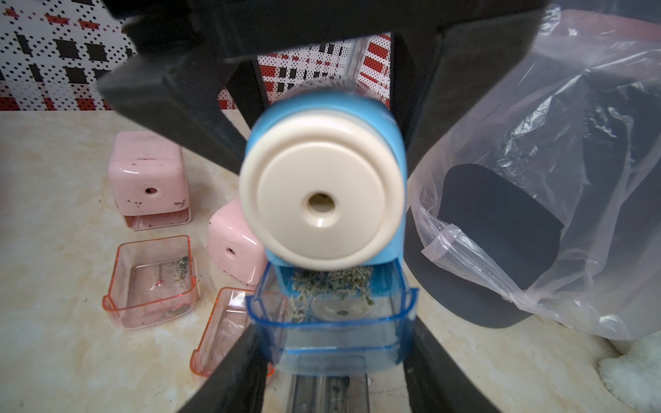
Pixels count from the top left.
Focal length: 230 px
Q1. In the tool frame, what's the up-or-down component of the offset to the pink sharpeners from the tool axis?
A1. up by 0.016 m

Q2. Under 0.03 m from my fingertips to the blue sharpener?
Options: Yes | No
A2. No

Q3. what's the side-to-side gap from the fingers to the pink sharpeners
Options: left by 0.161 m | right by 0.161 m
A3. left by 0.161 m

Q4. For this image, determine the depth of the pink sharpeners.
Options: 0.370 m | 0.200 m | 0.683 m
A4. 0.200 m

